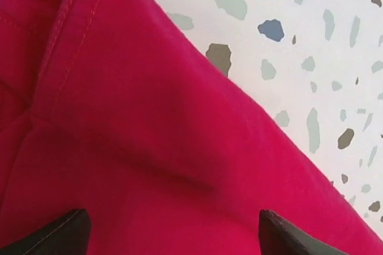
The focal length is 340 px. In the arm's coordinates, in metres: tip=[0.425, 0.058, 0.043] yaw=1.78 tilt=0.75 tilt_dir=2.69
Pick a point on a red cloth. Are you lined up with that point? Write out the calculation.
Red cloth: at (151, 210)
Going straight down, the gripper lands at: (150, 198)
Gap right in the image ≈ 0.001 m
Gap up in the image ≈ -0.006 m
Image right, in the arm's axes = (cos(yaw), sin(yaw)) = (cos(1.78), sin(1.78)) = (-0.208, 0.978)
Image up, in the arm's axes = (-sin(yaw), cos(yaw)) = (-0.978, -0.208)
Move = gap right × image right + gap up × image up = 0.001 × (-0.208, 0.978) + (-0.006) × (-0.978, -0.208) = (0.006, 0.002) m
Target = tip + move = (0.425, 0.058) + (0.006, 0.002) = (0.431, 0.060) m
Distance to move = √(0.006² + 0.002²) = 0.006 m
Lined up (within 0.02 m)? 0.006 < 0.02, so yes
